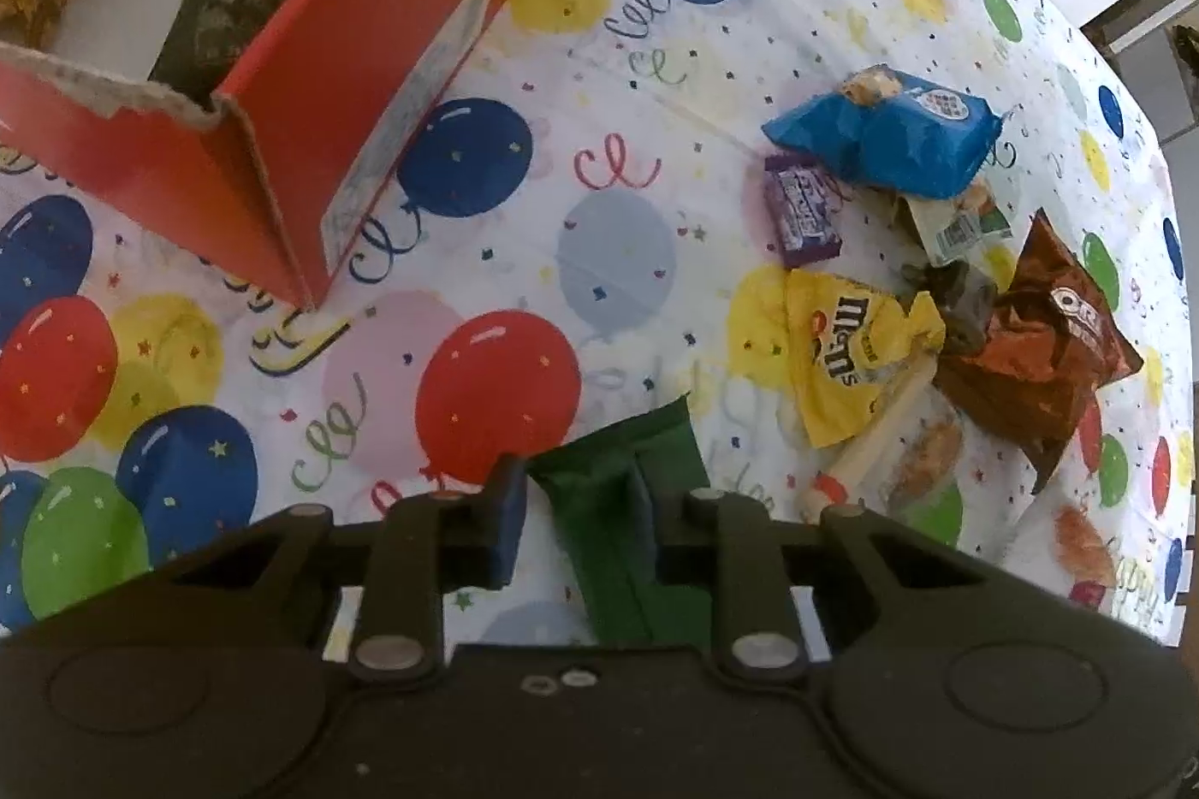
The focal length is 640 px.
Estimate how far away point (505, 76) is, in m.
0.199
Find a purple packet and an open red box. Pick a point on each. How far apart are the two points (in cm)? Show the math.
Purple packet: at (800, 209), depth ≈ 21.0 cm
Open red box: at (389, 20), depth ≈ 10.7 cm
Difference across the image ≈ 11.3 cm
Depth difference = 21.0 - 10.7 = 10.3 cm
Straight-line distance = sqrt(difference across the image^2 + depth difference^2) = sqrt(11.3^2 + 10.3^2) = 15.3 cm
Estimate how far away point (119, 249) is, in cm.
15.0
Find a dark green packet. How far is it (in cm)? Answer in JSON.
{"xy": [620, 465], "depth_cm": 17.1}
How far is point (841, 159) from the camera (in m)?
0.217
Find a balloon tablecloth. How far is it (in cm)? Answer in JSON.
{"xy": [509, 217], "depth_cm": 18.7}
